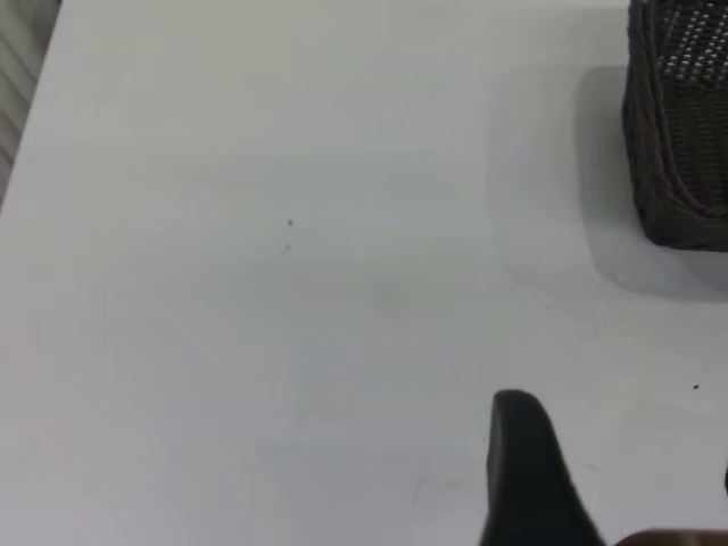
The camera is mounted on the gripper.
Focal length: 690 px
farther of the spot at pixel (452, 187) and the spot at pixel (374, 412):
The spot at pixel (452, 187).
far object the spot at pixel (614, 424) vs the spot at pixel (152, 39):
The spot at pixel (152, 39).
